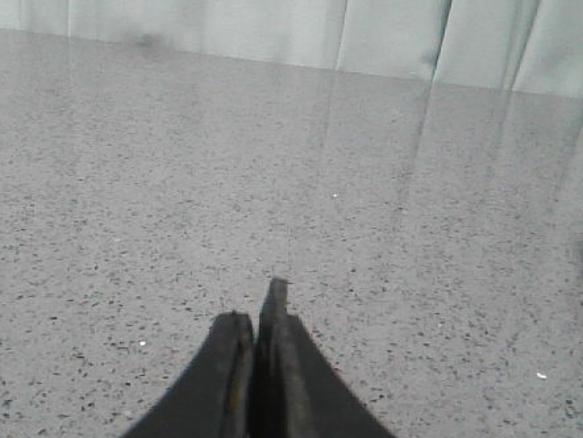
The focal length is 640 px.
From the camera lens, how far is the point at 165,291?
0.940 ft

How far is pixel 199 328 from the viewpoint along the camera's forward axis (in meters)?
0.264

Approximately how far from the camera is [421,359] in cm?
26.5

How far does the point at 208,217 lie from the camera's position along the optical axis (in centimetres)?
36.1

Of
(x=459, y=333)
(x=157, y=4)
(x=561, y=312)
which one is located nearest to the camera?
(x=459, y=333)

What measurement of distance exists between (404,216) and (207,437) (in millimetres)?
334

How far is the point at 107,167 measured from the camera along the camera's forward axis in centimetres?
41.0

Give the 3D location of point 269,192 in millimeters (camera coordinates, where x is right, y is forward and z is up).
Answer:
(-14, 406, 17)

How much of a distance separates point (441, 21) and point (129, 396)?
644 millimetres

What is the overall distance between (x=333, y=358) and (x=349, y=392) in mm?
170

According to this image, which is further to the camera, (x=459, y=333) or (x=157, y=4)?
(x=157, y=4)

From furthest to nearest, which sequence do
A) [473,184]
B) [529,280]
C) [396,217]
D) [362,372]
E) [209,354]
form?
1. [473,184]
2. [396,217]
3. [529,280]
4. [362,372]
5. [209,354]

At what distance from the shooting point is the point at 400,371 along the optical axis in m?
0.256

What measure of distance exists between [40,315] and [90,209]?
0.104m

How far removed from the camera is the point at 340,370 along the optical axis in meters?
0.252

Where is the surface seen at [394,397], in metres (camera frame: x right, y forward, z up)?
(0.038, 0.242, -0.066)

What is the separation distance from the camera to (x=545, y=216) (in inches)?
16.77

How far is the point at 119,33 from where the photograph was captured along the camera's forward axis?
76.1cm

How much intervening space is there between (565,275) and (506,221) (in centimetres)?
6.6

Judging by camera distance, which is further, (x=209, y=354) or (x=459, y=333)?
(x=459, y=333)

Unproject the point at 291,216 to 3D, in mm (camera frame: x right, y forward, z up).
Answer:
(0, 377, 2)

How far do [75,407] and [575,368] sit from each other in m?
0.199

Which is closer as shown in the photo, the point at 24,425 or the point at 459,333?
the point at 24,425
